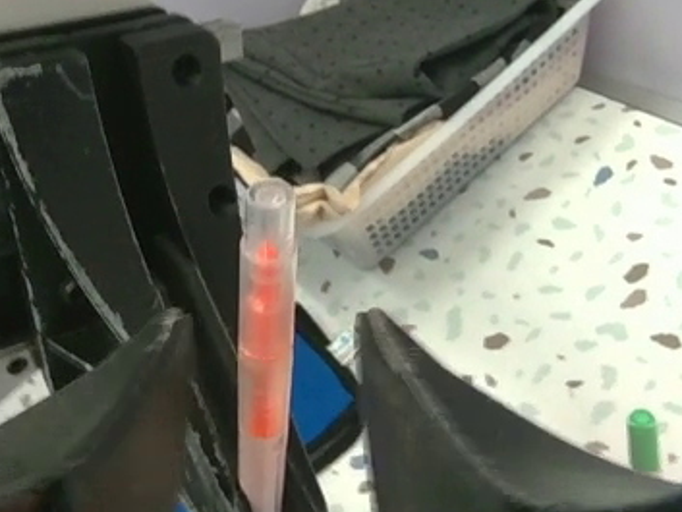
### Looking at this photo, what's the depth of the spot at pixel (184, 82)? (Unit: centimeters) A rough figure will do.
It's 18 cm away.

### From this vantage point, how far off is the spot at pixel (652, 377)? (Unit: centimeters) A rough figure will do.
I'd say 52 cm.

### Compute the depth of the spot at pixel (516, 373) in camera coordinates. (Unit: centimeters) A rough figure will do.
Depth: 56 cm.

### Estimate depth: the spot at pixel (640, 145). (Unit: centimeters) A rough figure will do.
About 64 cm.

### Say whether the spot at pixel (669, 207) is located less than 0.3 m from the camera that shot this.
No

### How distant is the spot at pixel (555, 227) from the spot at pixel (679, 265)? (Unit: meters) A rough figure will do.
Around 0.10 m, point to point.

